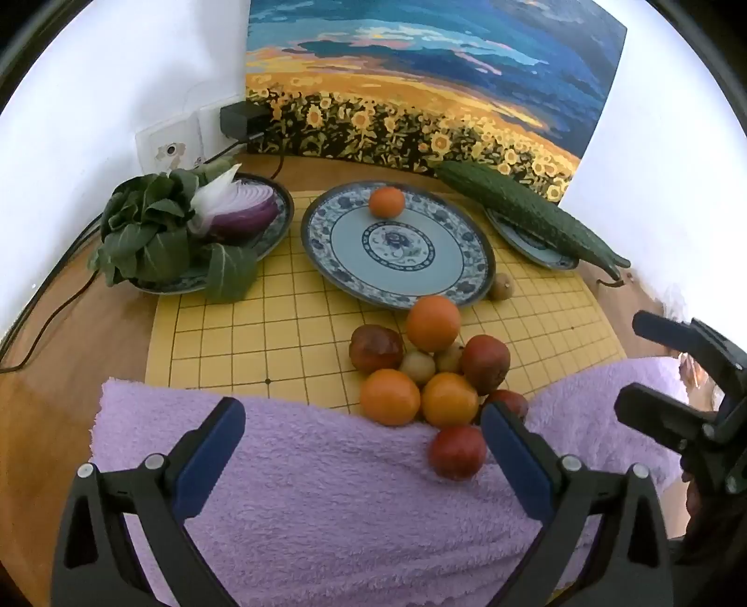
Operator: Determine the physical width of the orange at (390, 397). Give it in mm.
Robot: 33 mm
